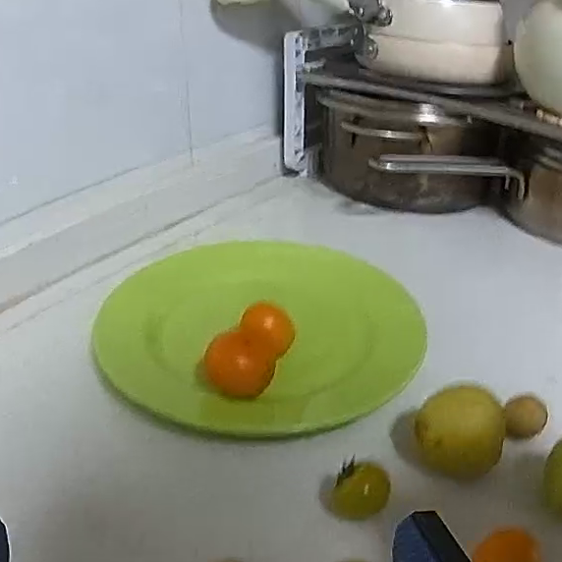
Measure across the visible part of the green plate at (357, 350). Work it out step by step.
Real span ~ 22.0 cm
Edges: (92, 339), (425, 339)
Span in the image = 425 - 92 = 333 px
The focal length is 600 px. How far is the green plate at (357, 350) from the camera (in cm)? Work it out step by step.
Distance from the camera = focal length * real span / span in the image = 600 * 22.0 / 333 = 39.6 cm
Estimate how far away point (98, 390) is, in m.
0.382
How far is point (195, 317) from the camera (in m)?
0.434
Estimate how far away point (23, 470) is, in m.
0.329
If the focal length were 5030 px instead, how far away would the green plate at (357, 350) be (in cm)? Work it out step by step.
Distance from the camera = focal length * real span / span in the image = 5030 * 22.0 / 333 = 332.3 cm
